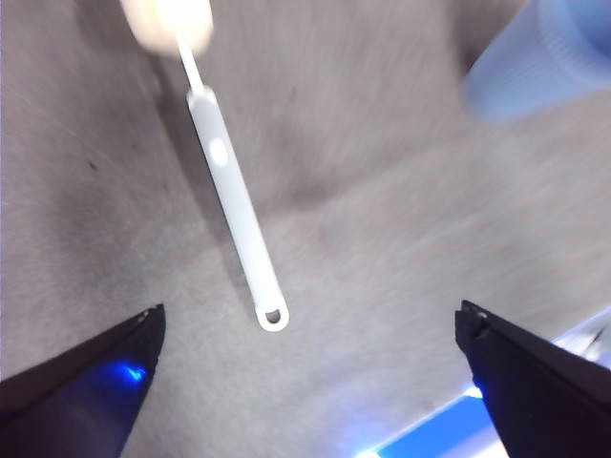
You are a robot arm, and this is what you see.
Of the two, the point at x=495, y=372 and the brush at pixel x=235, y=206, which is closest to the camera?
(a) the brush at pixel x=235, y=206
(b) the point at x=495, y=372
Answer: (b)
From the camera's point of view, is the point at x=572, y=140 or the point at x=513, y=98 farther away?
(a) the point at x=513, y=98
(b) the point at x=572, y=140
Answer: (b)
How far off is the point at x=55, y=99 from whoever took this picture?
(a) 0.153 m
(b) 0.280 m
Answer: (b)
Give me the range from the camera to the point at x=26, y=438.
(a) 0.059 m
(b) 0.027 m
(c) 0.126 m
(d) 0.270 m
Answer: (a)
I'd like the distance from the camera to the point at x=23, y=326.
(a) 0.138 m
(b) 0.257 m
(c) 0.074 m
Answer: (b)
